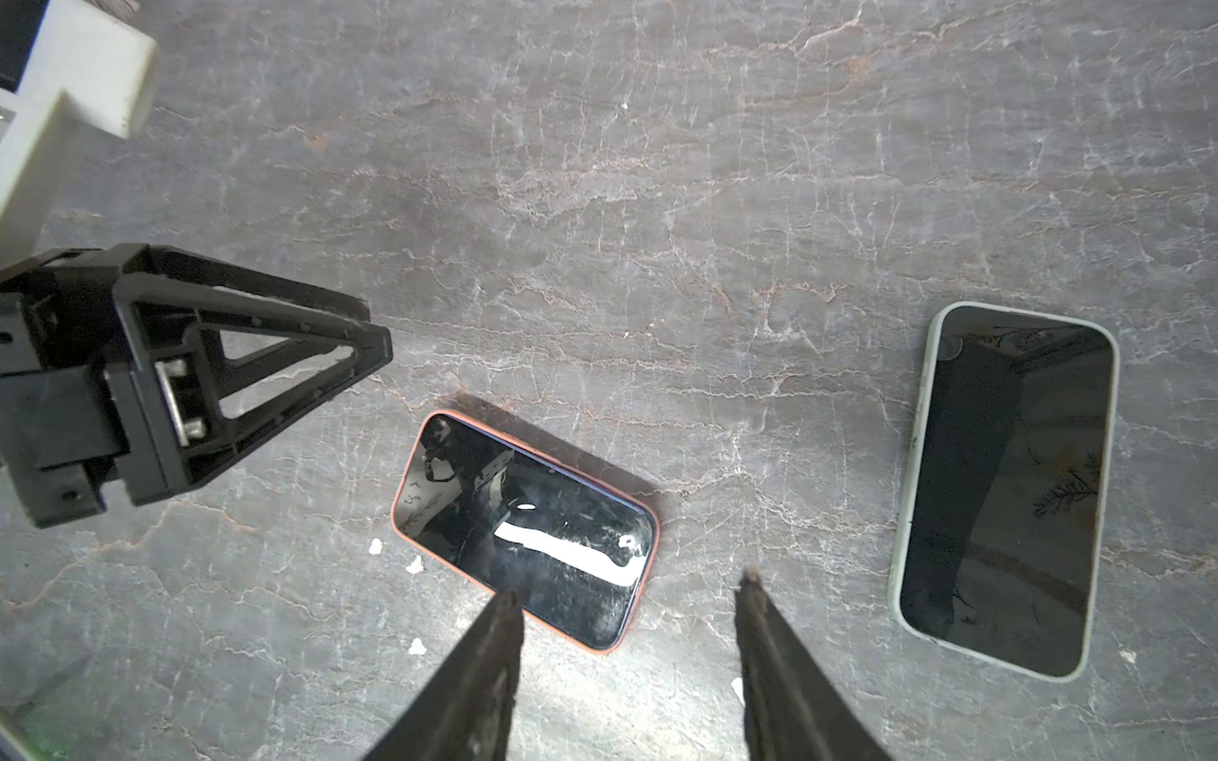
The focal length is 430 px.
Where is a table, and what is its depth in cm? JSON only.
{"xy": [658, 197], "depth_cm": 26.8}
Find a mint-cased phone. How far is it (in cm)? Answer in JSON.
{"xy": [1001, 487], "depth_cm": 19.7}
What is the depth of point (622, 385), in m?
0.25
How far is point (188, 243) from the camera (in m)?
0.34
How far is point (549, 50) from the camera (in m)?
0.31
